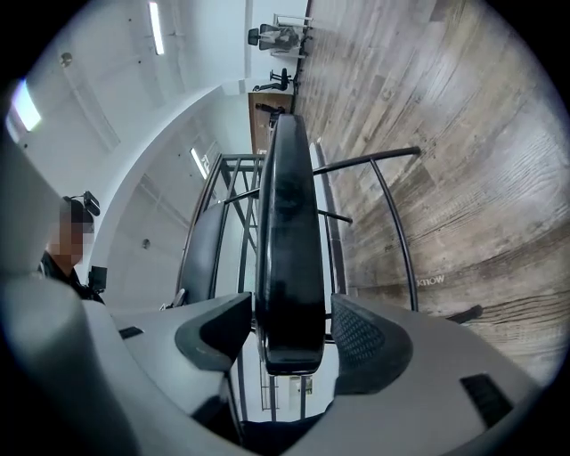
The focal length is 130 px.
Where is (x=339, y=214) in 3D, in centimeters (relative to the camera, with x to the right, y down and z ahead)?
(32.7, -8.6, 81.5)

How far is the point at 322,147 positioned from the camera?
112.9cm

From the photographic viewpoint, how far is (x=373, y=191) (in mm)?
502

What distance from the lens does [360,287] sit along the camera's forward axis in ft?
1.814

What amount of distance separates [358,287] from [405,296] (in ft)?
0.881

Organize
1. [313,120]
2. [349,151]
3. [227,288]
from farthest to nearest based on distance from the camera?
[227,288] → [313,120] → [349,151]

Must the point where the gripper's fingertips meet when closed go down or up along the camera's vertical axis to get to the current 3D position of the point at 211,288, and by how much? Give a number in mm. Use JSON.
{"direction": "down", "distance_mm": 162}

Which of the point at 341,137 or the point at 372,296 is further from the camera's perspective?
the point at 341,137

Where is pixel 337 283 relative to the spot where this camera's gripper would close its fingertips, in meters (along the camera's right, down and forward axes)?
(0.277, 0.250, 0.565)

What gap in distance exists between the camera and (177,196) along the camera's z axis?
10.999 feet

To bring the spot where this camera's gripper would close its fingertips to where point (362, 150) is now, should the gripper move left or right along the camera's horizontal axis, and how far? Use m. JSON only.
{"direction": "right", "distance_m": 0.374}

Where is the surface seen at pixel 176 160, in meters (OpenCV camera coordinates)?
(-3.233, -1.947, 2.991)

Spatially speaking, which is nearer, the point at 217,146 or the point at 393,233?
the point at 393,233

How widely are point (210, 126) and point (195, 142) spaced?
2.625ft

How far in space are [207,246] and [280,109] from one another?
4.576m

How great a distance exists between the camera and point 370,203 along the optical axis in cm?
52.3

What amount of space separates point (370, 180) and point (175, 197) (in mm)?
4687

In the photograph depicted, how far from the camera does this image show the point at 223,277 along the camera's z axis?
19.002 ft

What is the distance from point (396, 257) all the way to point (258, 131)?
5.343m

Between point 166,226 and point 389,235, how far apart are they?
463.3 centimetres

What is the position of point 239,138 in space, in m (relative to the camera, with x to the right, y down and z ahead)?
(-1.809, -3.296, 4.256)

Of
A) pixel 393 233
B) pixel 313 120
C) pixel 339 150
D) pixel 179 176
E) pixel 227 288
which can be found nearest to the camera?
pixel 393 233

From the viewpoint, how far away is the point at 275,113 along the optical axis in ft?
10.945

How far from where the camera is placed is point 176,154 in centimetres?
290.3

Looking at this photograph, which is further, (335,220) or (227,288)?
(227,288)

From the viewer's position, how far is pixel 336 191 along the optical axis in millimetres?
875

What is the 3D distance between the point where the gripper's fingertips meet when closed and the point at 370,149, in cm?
68.4
